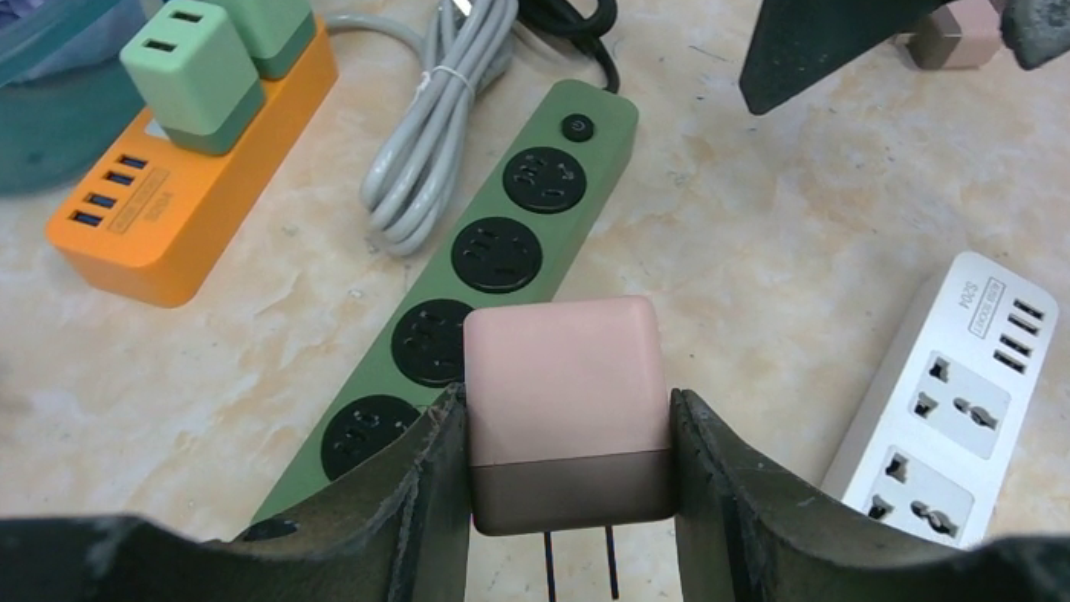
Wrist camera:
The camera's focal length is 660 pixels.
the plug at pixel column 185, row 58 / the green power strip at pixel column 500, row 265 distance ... 5.4 inches.
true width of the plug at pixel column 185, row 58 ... 1.7 inches.
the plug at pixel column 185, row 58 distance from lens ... 9.5 inches.
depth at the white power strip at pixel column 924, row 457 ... 9.5 inches.
